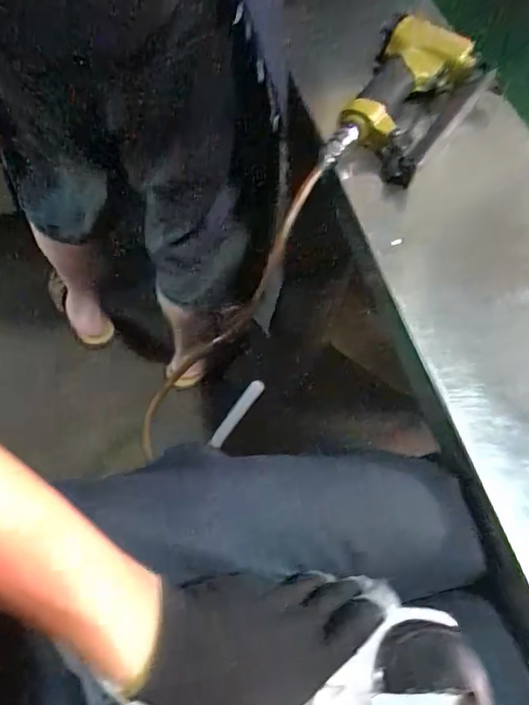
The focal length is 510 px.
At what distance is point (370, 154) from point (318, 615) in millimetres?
435

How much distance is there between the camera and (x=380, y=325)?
463 mm

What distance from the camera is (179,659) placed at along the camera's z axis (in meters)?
0.287

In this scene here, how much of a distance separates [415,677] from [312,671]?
58mm

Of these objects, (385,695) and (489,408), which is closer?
(385,695)

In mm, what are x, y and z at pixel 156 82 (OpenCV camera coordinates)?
(-70, -174, 341)

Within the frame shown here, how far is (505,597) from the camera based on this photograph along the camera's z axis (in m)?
0.363

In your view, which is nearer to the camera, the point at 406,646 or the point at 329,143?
the point at 406,646

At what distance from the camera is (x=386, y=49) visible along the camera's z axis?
58.4 centimetres

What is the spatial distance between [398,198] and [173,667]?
1.476ft

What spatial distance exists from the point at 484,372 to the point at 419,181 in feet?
0.694

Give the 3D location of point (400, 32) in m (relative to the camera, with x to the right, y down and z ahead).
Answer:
(0.147, -0.345, 0.580)

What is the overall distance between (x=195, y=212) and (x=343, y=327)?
28.4 centimetres

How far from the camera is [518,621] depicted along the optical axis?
35.9 cm

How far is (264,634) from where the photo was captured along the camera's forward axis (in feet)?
0.974

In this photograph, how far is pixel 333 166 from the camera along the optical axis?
1.722 ft

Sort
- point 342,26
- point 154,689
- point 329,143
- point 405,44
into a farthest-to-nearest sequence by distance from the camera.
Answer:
point 342,26
point 405,44
point 329,143
point 154,689

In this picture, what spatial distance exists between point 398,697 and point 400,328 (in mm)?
282

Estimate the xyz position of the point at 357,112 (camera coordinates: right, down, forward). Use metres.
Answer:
(0.089, -0.232, 0.514)

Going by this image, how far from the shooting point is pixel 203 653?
0.290m

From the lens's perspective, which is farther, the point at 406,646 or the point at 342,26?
the point at 342,26

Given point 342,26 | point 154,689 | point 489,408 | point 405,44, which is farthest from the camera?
point 342,26

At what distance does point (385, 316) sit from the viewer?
464mm
